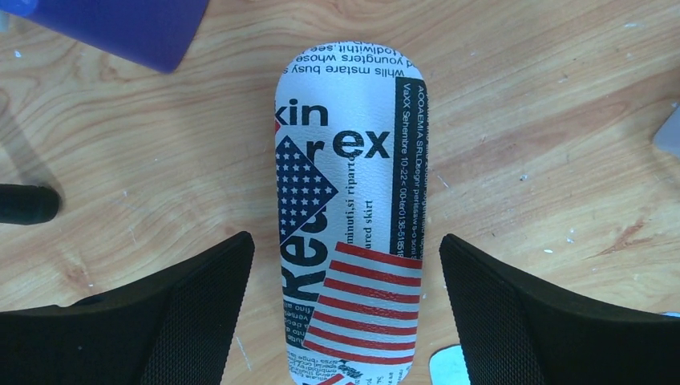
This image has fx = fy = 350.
> Find the left/right offset of the case at (349, 216) relative to the tips of the gripper.
0.002m to the right
> What's the depth of the case at (349, 216) in this frame?
0.131m
